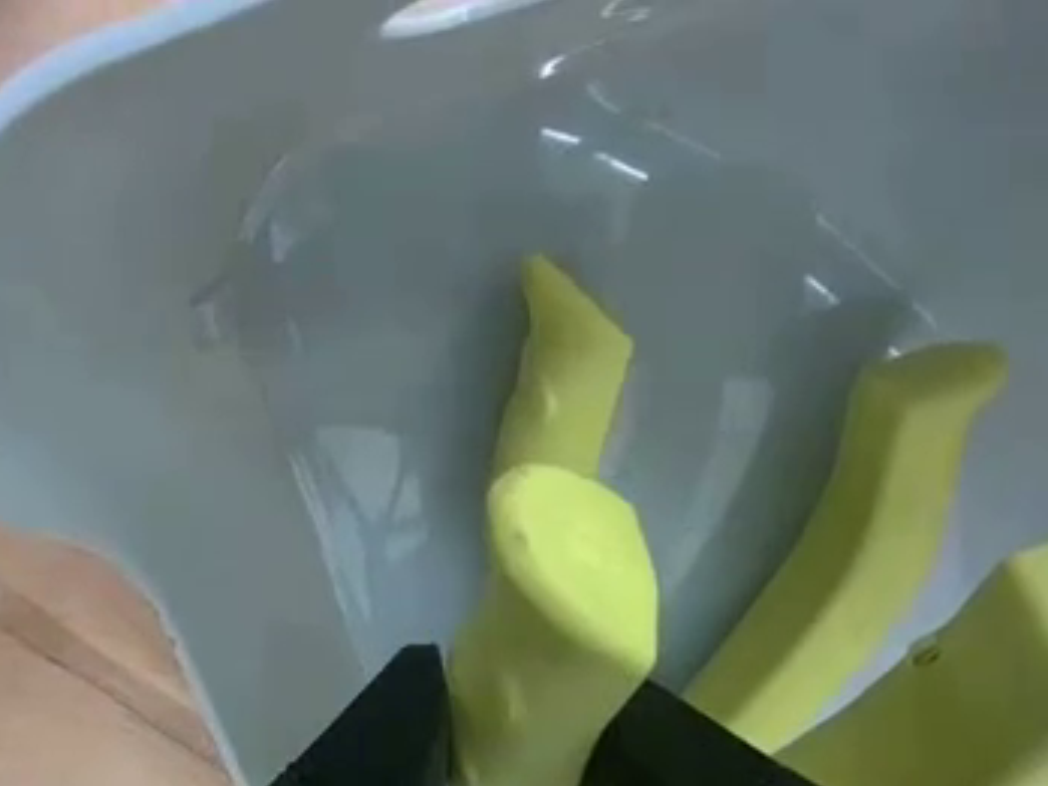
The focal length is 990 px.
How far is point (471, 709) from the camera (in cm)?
9.0
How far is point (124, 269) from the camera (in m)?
0.142
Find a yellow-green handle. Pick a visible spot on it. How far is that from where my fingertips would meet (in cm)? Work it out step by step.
Where the fingertips would meet: pixel (520, 695), depth ≈ 10.9 cm
Yellow-green handle: pixel (543, 676), depth ≈ 8.1 cm
Ahead = object depth - fingertip depth = 8.1 - 10.9 = -2.8 cm
Right of the fingertips ≈ -0.1 cm
Down from the fingertips ≈ -0.6 cm
Total distance = √(ahead² + right² + down²) = √((-2.8)² + (-0.1)² + (-0.6)²) = 2.9 cm
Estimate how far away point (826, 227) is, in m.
0.140
